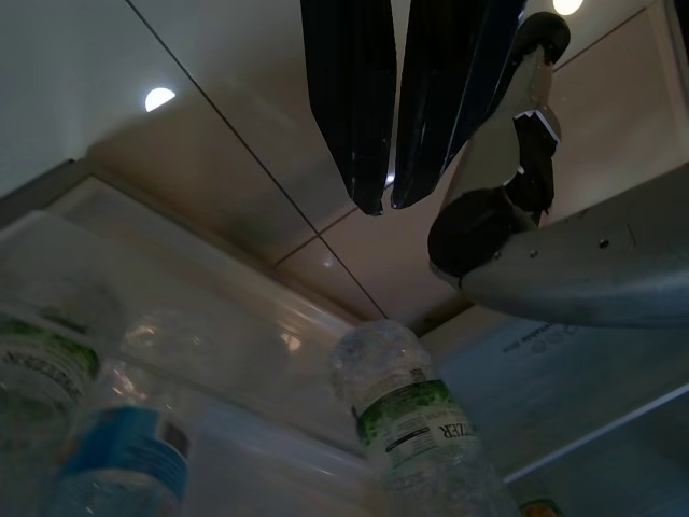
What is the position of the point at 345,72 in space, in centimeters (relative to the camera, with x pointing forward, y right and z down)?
(7.0, 0.0, -3.2)

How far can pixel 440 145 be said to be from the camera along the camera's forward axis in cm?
8.1

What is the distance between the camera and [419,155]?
83mm

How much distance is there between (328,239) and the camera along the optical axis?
738mm

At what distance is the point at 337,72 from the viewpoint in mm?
70

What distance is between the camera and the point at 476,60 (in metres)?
0.068

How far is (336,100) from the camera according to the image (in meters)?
0.074

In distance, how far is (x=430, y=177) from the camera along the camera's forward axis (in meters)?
0.088

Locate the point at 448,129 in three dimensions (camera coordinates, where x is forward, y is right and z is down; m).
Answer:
(0.079, 0.019, -0.025)

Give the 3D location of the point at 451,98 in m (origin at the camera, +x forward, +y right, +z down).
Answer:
(0.073, 0.018, -0.029)

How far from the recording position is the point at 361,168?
0.084m

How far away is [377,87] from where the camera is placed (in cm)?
7.1
